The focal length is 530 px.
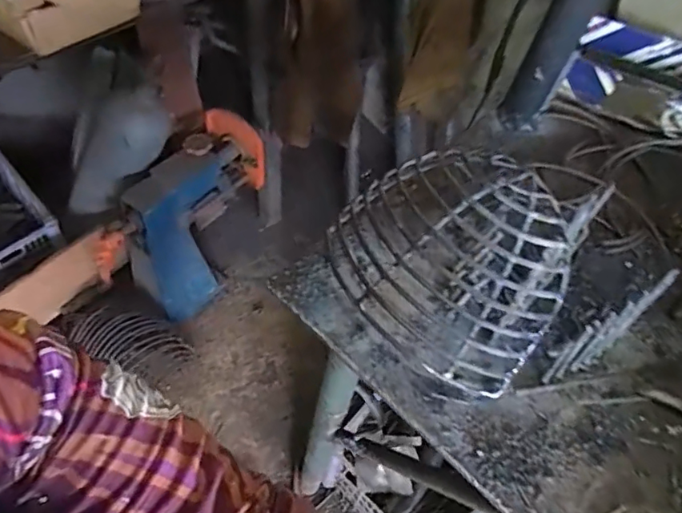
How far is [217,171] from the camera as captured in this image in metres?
1.300

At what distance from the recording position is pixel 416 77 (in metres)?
1.250

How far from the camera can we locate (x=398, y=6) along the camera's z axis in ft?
4.127

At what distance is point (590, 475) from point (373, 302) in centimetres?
24.5

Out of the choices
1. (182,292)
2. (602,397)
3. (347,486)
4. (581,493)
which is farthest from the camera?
(182,292)

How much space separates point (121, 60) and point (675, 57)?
3.967ft

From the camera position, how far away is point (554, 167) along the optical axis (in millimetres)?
678

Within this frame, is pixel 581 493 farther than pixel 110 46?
No

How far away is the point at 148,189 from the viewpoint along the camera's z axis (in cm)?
122.6

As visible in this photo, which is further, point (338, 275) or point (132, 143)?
point (132, 143)

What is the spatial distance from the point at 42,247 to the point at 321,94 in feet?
2.575

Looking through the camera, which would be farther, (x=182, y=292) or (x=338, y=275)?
(x=182, y=292)

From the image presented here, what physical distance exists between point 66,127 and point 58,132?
34mm

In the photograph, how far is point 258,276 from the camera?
5.113ft

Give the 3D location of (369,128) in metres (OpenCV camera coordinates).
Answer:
(0.086, -0.386, 1.594)

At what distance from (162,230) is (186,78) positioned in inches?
14.43

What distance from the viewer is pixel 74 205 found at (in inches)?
54.99

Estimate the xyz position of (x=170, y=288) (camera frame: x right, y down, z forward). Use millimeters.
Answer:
(-459, 87, 1416)

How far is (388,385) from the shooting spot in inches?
19.15

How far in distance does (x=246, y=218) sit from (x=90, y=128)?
0.559m

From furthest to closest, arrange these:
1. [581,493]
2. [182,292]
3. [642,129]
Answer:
[182,292]
[642,129]
[581,493]

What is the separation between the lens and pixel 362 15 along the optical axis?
1269 millimetres

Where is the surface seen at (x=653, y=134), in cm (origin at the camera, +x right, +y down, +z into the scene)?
(42.3, -16.5, 71.3)
